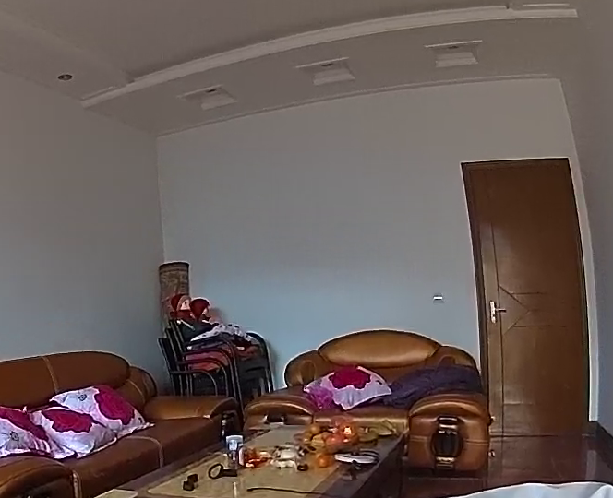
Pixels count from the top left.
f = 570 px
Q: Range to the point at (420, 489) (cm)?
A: 300 centimetres
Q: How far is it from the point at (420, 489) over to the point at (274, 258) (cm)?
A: 233 centimetres
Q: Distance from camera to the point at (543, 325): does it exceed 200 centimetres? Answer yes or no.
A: yes
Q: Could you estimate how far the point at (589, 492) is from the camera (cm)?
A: 38 centimetres
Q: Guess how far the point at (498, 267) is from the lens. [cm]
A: 434 centimetres
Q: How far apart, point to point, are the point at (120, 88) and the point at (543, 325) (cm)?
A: 368 centimetres
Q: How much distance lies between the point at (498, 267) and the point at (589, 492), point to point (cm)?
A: 416 centimetres
